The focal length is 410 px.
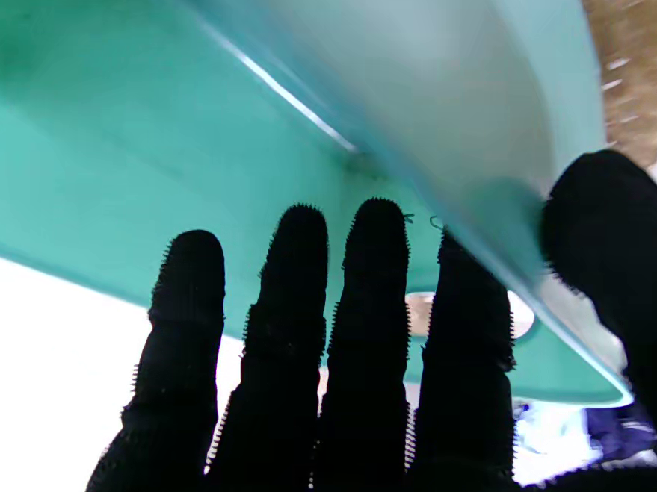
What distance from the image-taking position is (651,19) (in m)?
0.167

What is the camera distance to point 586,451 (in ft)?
3.462

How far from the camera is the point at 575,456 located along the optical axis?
107.6 cm

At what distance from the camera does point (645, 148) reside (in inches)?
8.99

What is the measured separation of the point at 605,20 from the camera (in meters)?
0.172

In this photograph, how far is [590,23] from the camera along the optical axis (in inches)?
6.87

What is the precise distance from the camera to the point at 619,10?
16.7cm
